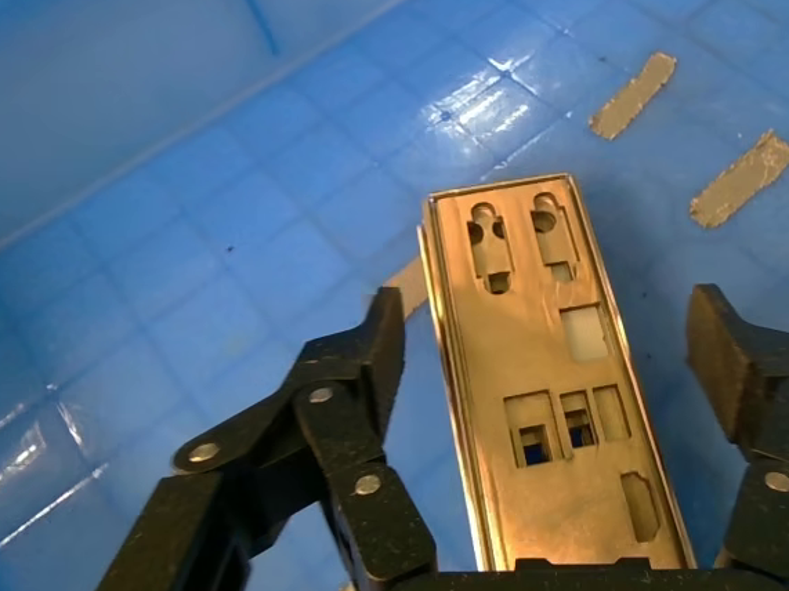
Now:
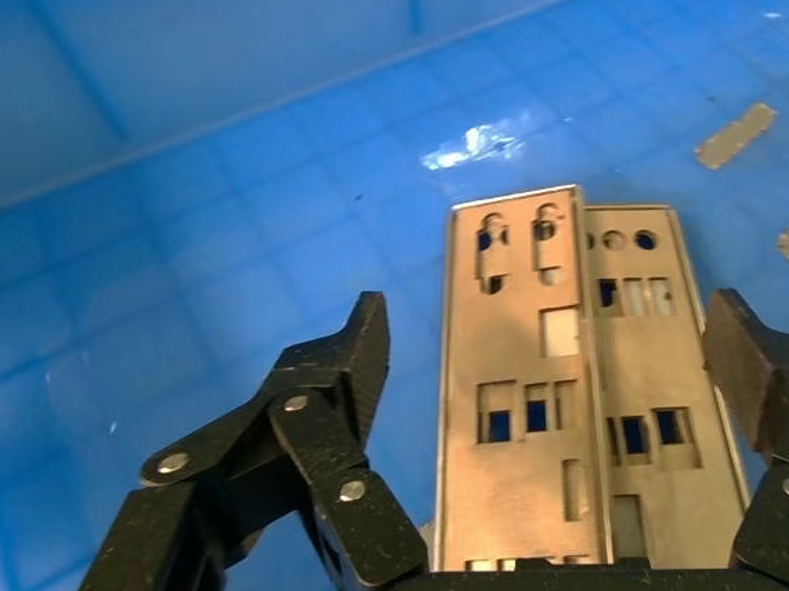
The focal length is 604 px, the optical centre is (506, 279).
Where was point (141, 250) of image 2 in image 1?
[4, 352]
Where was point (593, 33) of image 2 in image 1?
[469, 13]
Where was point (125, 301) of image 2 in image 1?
out of view
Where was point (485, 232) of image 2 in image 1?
moved
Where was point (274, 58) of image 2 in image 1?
[114, 116]
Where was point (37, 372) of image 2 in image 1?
out of view
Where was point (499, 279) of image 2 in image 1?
moved
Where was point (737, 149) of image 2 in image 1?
[635, 111]
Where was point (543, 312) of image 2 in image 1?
moved
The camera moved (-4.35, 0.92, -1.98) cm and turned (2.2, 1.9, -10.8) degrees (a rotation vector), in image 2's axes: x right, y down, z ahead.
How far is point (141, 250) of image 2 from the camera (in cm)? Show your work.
Same point in image 1: (4, 352)
Lens distortion: small
With the camera's turn undone = (4, 352) rotated by (-2.2, -1.9, 10.8) degrees = (-39, 277)
Parallax in x = -39 - 141 = -180 px
Pixels from centre = -39 - 506 = -545 px
Depth = (focal length * move right - pixels from centre * move ahead) / parallax = (604 * (-4.35) - (-545) * (-1.98)) / (-180) = (-2627.4 - 1079.1) / (-180) = -3706.5 / (-180) = 20.6 cm
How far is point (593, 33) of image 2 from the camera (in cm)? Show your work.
Same point in image 1: (469, 13)
Lens distortion: small
With the camera's turn undone = (469, 13) rotated by (-2.2, -1.9, 10.8) degrees = (497, 36)
Parallax in x = 497 - 593 = -96 px
Pixels from centre = 497 - 506 = -9 px
Depth = (focal length * move right - pixels from centre * move ahead) / parallax = (604 * (-4.35) - (-9) * (-1.98)) / (-96) = (-2627.4 - 17.82) / (-96) = -2645.22 / (-96) = 27.6 cm
